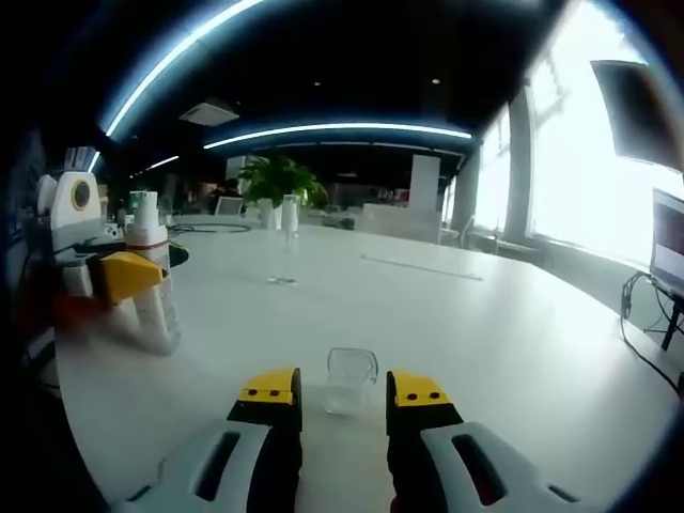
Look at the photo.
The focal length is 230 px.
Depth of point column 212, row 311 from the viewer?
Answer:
20.0cm
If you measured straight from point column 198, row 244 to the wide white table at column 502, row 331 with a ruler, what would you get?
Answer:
65.7cm
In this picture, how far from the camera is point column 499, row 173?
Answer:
238.4cm
